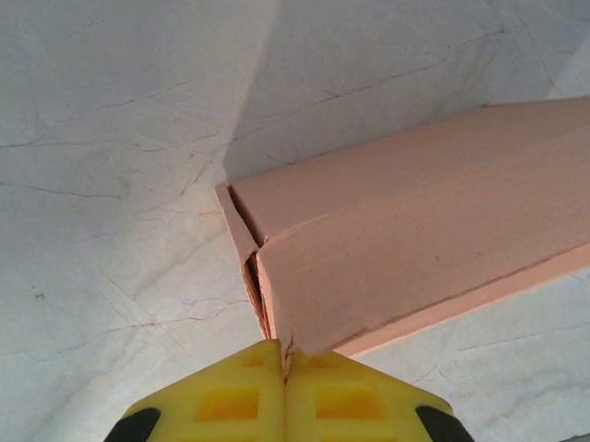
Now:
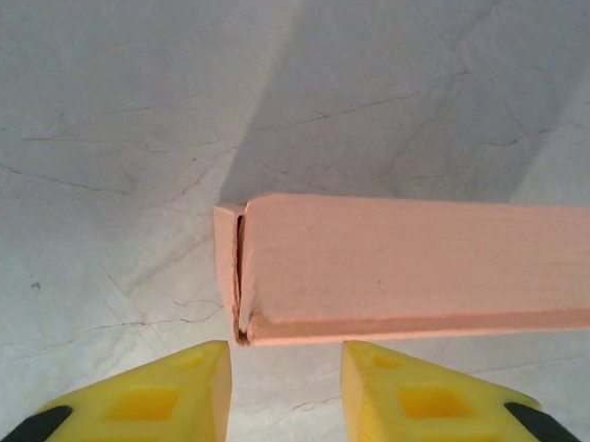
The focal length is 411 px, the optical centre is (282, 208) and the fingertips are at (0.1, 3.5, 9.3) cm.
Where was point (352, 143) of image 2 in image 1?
[367, 125]
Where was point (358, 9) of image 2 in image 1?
out of view
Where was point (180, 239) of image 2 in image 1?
[183, 241]
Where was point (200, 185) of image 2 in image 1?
[200, 183]
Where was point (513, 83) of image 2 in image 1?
[557, 41]
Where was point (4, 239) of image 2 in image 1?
out of view
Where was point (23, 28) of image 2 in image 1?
out of view
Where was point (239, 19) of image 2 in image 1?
out of view
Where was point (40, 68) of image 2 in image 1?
[2, 61]
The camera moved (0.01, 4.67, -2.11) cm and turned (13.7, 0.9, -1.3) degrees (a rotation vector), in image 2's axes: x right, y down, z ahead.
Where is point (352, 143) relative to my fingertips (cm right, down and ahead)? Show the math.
Match in image 1: (367, 125)
Lens distortion: small
Without the rotation = (367, 125) rotated by (-13.7, -0.9, 1.3) degrees = (359, 226)
Shift in y = 226 − 143 = 83 px
Pixels from centre = 226 − 208 = 18 px
Depth = (focal length × move down − pixels from centre × move ahead) ÷ shift = (411 × 4.67 − 18 × (-2.11)) ÷ 83 = (1919.37 − (-37.98)) ÷ 83 = 1957.35 ÷ 83 = 23.6 cm
Right of the camera = (x − centre x) × depth ÷ focal length = (352 − 282) × 23.6 ÷ 411 = 4.0 cm
Down from the camera = (y − centre y) × depth ÷ focal length = (143 − 208) × 23.6 ÷ 411 = -3.7 cm
Offset = (right, down, depth) − fingertips = (4.0, -3.7, 23.6) − (0.1, 3.5, 9.3) = (3.9, -7.2, 14.3) cm
If I closed now, would that point be between the fingertips? no
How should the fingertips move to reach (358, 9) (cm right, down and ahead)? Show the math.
Match in image 1: out of view, so can't triangulate
Depth by eye ≈ 23.5 cm
Right of the camera = (x − centre x) × depth ÷ focal length = (358 − 282) × 23.5 ÷ 411 = 4.3 cm
Down from the camera = (y − centre y) × depth ÷ focal length = (9 − 208) × 23.5 ÷ 411 = -11.4 cm
Offset = (right, down, depth) − fingertips = (4.3, -11.4, 23.5) − (0.1, 3.5, 9.3) = (4.2, -14.9, 14.2) cm
If I closed now, would that point be between the fingertips? no
